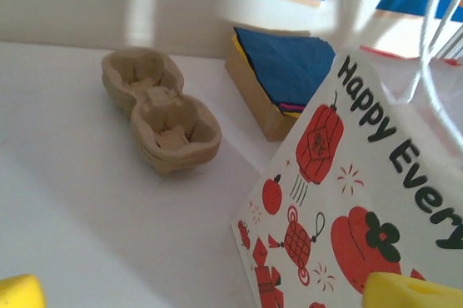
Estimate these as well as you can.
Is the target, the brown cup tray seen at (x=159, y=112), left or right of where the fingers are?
left
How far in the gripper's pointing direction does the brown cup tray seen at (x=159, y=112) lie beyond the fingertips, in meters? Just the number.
0.352
